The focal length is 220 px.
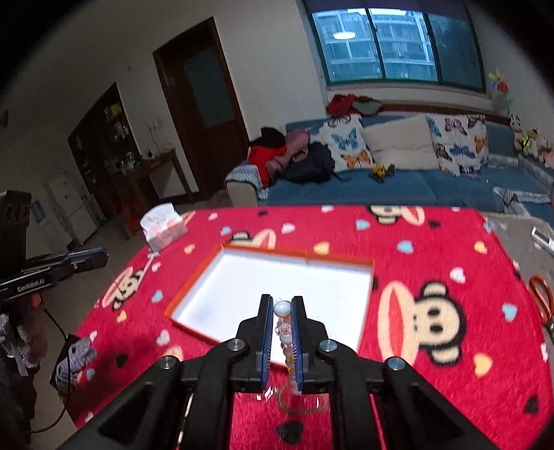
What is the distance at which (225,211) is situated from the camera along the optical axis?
2.125ft

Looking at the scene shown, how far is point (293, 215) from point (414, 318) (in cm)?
35.9

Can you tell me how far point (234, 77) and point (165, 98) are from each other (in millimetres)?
876

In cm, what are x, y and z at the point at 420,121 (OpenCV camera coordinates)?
(110.1, -82.8, 133.1)

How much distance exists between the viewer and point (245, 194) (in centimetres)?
144.1

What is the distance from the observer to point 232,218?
1.953 feet

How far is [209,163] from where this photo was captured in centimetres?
267.2

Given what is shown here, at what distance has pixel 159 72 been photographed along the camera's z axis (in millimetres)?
1802

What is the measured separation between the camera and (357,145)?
156.6cm

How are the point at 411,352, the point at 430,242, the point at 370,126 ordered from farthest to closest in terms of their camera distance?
the point at 370,126 > the point at 430,242 > the point at 411,352

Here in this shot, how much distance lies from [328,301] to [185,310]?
0.241 m

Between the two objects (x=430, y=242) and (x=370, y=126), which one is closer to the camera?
(x=430, y=242)

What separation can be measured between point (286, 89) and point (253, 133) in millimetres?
542

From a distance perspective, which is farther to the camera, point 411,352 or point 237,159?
point 237,159

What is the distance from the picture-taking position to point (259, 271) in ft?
1.281

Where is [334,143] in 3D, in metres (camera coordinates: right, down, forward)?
(0.434, -0.628, 1.600)

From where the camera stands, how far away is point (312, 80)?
5.368 feet

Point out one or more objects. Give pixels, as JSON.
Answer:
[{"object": "beaded bracelet", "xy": [282, 319]}]
